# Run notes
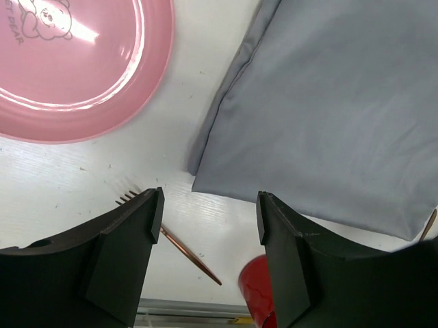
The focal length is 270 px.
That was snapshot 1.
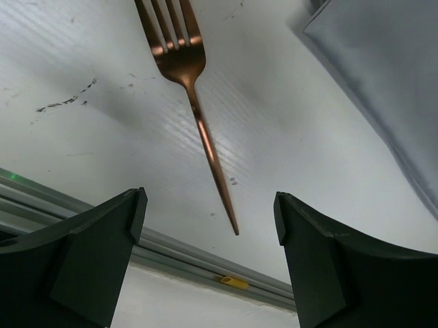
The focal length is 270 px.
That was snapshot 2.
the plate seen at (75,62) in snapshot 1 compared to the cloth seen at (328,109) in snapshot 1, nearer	plate
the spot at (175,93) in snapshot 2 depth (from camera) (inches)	6.1
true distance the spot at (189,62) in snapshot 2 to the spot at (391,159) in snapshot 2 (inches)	7.3
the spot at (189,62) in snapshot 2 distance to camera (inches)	5.6
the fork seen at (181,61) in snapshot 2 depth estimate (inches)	5.5
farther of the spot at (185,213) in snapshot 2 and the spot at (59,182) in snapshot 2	spot at (185,213) in snapshot 2
